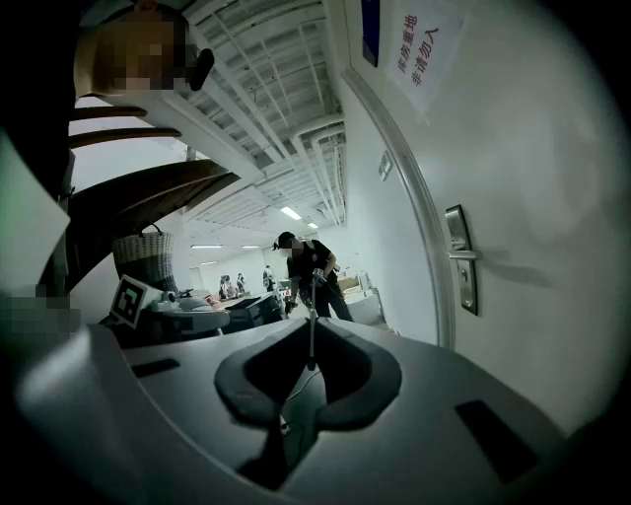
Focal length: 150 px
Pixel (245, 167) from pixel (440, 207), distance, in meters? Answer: Around 1.91 meters.
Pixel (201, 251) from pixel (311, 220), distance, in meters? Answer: Around 3.50 meters.
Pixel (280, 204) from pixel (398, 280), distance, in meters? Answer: Around 2.78 meters.
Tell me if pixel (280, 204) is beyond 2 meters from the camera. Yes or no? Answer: yes
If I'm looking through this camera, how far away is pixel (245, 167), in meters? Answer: Estimated at 1.55 meters.
